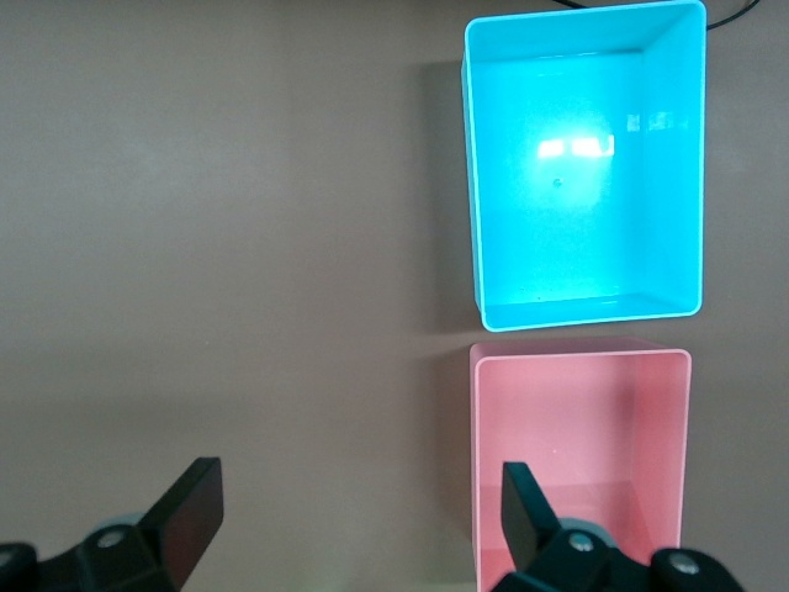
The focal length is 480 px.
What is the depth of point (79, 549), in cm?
10.3
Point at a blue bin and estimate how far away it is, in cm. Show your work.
Location: (475, 173)
Edges: (468, 174), (704, 158)
Span in the image = sqrt((704 - 468)^2 + (174 - 158)^2) = 237 px
Actual span ≈ 24.7 cm
Distance from the camera = focal length * actual span / span in the image = 480 * 24.7 / 237 = 50.0 cm
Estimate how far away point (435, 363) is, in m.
0.628
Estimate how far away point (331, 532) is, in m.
0.664
